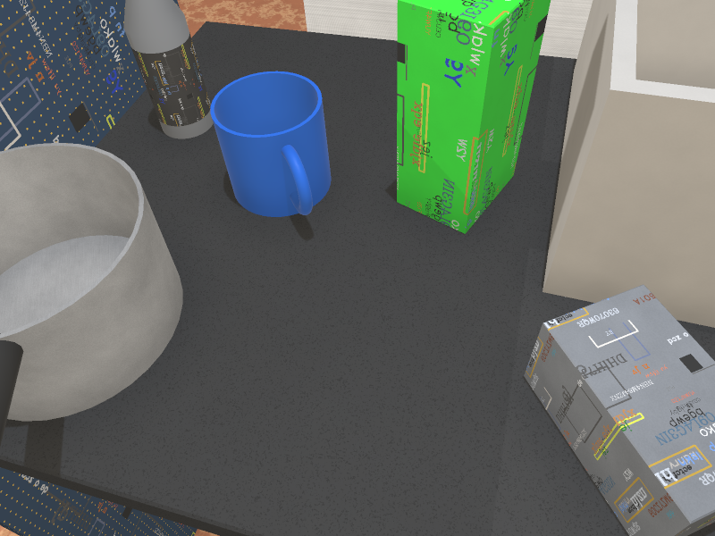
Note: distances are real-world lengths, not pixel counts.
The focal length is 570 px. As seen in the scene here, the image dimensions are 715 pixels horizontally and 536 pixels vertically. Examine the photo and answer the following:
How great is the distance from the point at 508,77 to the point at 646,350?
0.19 meters

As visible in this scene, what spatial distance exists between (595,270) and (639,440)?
0.447ft

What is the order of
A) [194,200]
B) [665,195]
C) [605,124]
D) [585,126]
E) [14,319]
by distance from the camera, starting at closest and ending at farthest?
[605,124] < [665,195] < [585,126] < [14,319] < [194,200]

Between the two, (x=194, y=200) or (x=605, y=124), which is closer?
(x=605, y=124)

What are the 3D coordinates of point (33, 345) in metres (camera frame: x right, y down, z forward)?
(-0.179, 0.043, 0.315)

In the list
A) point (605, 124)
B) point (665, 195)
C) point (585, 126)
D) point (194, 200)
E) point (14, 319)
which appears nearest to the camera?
point (605, 124)

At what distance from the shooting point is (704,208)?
0.32 meters

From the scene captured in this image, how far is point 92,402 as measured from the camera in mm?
375

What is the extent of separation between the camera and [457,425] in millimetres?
358

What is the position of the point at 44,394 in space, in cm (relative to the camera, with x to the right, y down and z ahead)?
(-19.2, 7.7, 35.0)

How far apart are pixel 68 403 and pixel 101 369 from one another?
0.03 metres

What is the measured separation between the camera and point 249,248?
46.1cm

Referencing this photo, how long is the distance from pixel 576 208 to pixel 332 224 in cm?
19.8

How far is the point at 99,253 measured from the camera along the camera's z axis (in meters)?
0.46

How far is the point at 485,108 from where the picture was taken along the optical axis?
37.1 cm

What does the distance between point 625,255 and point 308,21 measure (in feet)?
2.80

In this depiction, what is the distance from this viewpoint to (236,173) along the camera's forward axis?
0.46 m

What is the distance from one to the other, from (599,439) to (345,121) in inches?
14.71

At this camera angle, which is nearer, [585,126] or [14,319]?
[585,126]

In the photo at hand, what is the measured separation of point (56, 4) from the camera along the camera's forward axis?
52.9 centimetres

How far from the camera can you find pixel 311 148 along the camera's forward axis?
44.7 centimetres

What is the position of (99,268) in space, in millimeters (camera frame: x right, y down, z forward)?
(-203, 0, 450)

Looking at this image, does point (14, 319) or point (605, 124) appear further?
point (14, 319)
